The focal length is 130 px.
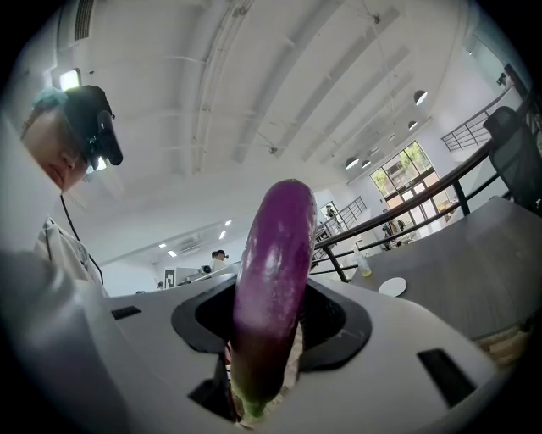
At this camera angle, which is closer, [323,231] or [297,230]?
[297,230]

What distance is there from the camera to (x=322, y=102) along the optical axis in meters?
2.526

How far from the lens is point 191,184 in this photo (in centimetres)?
236.9

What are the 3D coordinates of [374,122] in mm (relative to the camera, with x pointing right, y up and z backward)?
(4124, 3615, -3644)

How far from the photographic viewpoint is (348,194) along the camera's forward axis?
610.1 cm

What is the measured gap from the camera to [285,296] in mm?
75

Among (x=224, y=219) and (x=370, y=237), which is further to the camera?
(x=370, y=237)

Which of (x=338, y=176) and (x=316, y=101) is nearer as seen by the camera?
(x=316, y=101)

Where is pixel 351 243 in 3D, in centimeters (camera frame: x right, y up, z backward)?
(298.4, -114.7, -424.4)

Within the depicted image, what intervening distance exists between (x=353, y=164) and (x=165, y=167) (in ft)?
16.248

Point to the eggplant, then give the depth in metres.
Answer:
(275, 279), 0.075 metres

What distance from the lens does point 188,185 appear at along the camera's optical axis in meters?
2.328

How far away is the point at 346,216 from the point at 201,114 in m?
6.031

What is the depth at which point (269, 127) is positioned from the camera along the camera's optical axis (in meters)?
2.787

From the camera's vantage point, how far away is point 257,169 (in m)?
3.436

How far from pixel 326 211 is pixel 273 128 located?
4193 millimetres

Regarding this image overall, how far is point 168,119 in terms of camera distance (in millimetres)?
1360

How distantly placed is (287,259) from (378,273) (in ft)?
3.157
